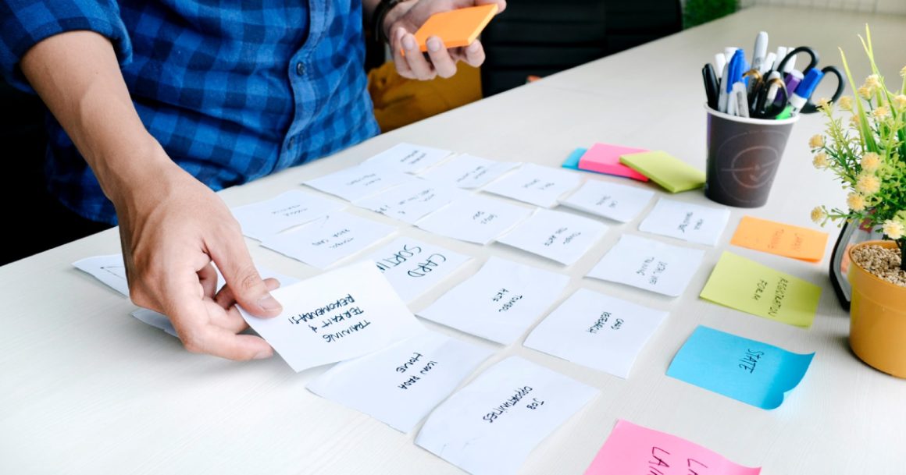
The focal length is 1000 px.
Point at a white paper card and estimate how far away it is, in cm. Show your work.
Position in the image: (402, 378)
Edges: (308, 389), (491, 352)
Size in pixels = sqrt((491 - 308)^2 + (389 - 352)^2) = 187 px
Real size ≈ 10.6 cm
Depth = focal length * real size / size in pixels = 1000 * 10.6 / 187 = 56.7 cm
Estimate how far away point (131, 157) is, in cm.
60.7
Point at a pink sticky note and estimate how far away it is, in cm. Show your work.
Position in the image: (658, 455)
Edges: (598, 451), (759, 468)
Size in pixels = sqrt((759 - 598)^2 + (468 - 451)^2) = 162 px
Real size ≈ 8.3 cm
Depth = focal length * real size / size in pixels = 1000 * 8.3 / 162 = 51.2 cm
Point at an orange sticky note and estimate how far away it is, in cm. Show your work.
Position in the image: (780, 239)
Edges: (736, 231), (825, 246)
Size in pixels = sqrt((825 - 736)^2 + (246 - 231)^2) = 90 px
Real size ≈ 6.6 cm
Depth = focal length * real size / size in pixels = 1000 * 6.6 / 90 = 73.3 cm
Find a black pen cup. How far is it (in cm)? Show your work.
Position in the image: (743, 157)
Edges: (726, 204), (757, 118)
Size in pixels = sqrt((757 - 726)^2 + (204 - 118)^2) = 91 px
Real size ≈ 7.0 cm
Depth = focal length * real size / size in pixels = 1000 * 7.0 / 91 = 76.9 cm
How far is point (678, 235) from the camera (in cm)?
73.2
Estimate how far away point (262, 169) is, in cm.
85.0
